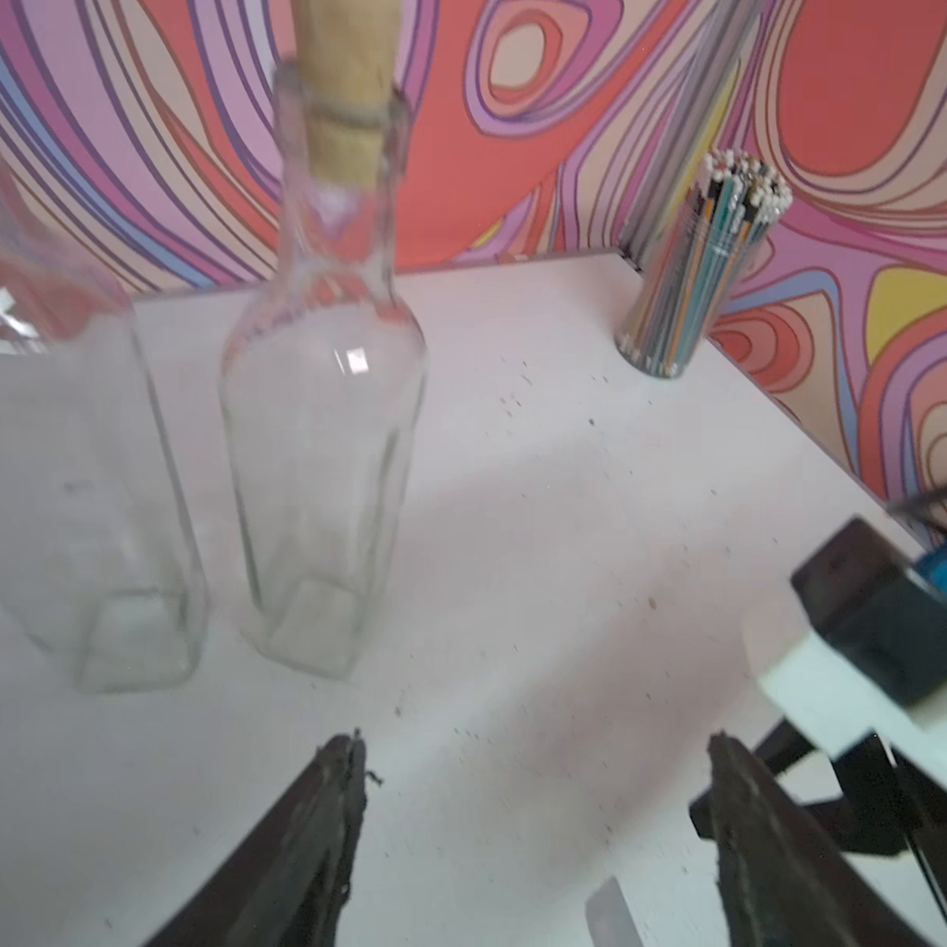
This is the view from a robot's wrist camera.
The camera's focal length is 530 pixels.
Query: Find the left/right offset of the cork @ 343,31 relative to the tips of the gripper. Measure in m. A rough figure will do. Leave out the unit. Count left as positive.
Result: 0.04
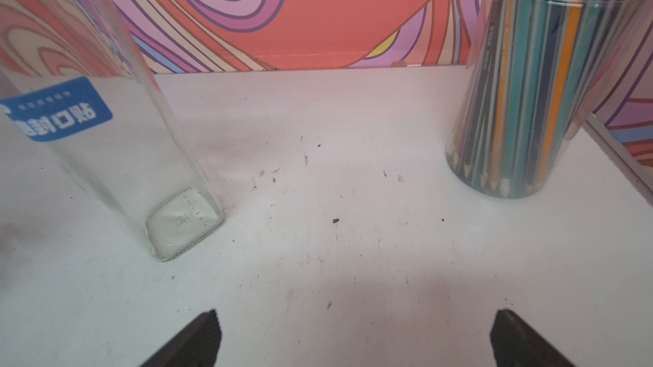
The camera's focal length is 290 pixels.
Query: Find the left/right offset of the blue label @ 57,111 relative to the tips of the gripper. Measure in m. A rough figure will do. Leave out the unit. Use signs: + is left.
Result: 0.13
